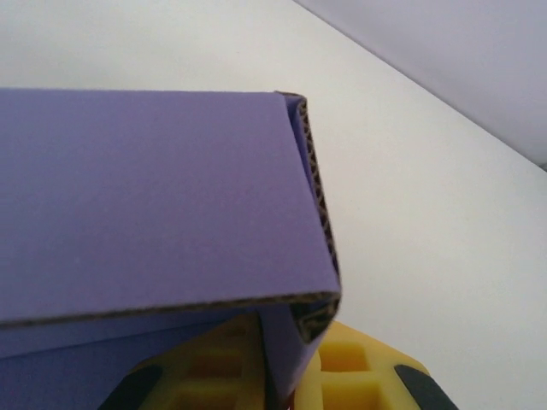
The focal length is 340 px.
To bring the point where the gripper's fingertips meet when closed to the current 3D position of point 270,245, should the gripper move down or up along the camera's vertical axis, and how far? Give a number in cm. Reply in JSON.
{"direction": "up", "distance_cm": 3.0}

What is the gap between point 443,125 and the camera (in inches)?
17.38

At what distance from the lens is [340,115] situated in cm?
34.9

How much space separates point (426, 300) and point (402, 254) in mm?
48

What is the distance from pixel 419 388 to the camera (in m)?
0.056

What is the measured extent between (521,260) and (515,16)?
28.6cm

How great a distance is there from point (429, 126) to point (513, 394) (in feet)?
0.997

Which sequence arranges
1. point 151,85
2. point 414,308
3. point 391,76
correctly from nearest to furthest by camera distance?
point 151,85, point 414,308, point 391,76

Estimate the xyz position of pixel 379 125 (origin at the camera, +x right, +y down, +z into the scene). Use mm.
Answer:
(118, -88, 375)

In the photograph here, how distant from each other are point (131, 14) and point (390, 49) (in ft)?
1.032

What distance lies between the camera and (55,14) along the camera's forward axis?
0.240 metres

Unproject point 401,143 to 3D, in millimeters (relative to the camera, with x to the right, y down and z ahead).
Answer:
(145, -71, 383)

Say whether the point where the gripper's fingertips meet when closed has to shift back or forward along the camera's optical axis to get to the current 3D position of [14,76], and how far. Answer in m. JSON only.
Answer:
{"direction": "forward", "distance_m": 0.120}

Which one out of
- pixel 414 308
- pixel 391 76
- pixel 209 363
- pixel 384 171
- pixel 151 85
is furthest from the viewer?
pixel 391 76

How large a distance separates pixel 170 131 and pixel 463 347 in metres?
0.356

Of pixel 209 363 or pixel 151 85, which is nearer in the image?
pixel 209 363

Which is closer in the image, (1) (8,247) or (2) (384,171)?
(1) (8,247)

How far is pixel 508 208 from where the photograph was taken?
0.444 metres

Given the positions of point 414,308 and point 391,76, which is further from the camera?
point 391,76

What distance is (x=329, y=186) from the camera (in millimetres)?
306

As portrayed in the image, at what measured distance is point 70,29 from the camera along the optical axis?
0.242 metres

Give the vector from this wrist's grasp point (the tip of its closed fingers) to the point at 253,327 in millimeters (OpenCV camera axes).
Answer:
(-6, -6, -13)

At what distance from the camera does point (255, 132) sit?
0.061 meters

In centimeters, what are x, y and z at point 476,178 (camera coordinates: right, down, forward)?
(26.3, -3.3, 43.3)

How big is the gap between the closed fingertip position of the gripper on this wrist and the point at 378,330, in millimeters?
212

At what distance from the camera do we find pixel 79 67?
9.27 inches

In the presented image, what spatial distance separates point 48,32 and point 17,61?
0.112 feet
